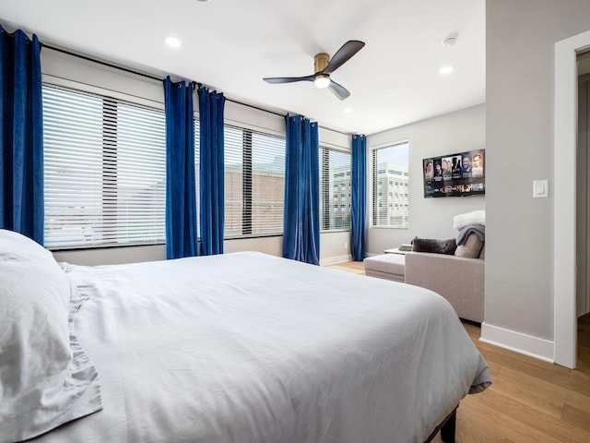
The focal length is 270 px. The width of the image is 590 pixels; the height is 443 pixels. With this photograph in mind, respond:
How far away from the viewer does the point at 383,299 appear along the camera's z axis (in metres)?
1.15

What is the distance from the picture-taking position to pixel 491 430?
4.24 ft

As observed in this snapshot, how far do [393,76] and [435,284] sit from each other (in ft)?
8.32

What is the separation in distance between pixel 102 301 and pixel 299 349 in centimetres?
90

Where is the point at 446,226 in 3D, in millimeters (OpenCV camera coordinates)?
(2722, 91, 4766)

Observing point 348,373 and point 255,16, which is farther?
point 255,16

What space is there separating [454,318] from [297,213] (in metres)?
3.48

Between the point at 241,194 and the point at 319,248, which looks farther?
the point at 319,248

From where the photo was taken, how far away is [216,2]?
2.12 meters

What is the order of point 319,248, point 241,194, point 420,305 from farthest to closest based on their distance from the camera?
point 319,248 > point 241,194 > point 420,305

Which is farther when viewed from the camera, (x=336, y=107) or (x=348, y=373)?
(x=336, y=107)

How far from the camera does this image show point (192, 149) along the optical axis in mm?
3391

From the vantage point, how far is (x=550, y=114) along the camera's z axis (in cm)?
184

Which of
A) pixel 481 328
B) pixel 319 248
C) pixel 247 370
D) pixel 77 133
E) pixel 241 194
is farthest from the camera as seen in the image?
pixel 319 248

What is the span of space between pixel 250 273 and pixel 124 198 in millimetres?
2370

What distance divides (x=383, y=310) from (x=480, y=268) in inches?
74.8

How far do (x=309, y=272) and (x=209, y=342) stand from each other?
0.95 metres

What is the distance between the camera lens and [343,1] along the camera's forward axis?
2137mm

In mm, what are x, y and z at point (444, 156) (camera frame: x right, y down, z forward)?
(2644, -1147, 4688)

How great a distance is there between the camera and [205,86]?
3.51 m

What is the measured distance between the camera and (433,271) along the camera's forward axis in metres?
2.72

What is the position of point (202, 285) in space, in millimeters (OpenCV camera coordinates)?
(-486, 336, 1394)

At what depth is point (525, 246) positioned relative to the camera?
1.97 meters
